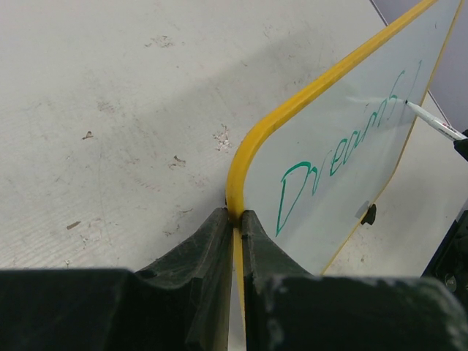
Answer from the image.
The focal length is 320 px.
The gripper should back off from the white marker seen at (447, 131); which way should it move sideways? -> left
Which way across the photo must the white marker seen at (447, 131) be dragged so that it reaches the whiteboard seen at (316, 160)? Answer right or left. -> left
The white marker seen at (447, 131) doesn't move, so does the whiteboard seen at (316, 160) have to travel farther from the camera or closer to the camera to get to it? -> farther
